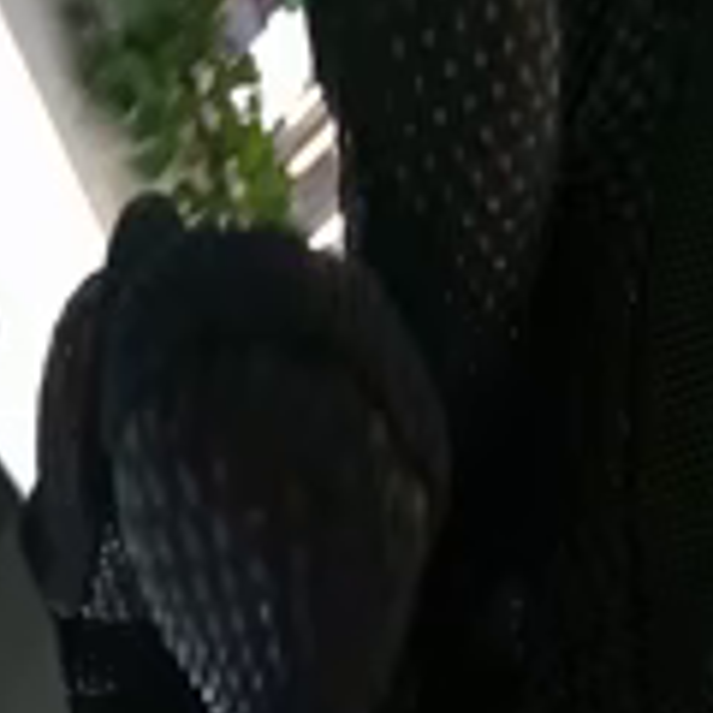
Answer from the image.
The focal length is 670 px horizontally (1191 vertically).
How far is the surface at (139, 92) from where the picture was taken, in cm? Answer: 302.2
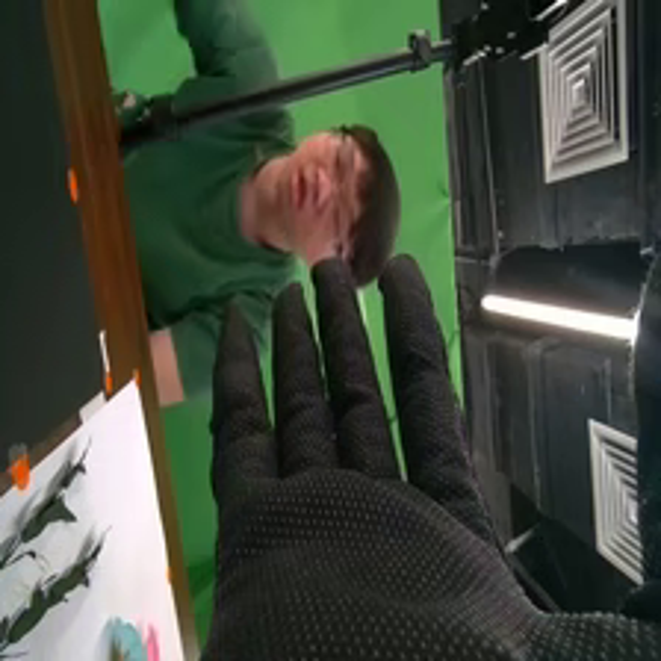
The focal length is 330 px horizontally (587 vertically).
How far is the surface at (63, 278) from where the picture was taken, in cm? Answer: 29.6
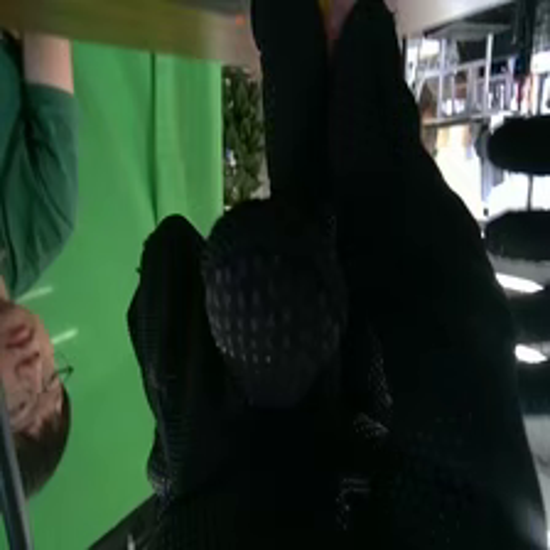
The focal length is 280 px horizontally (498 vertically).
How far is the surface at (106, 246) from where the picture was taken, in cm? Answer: 105.9
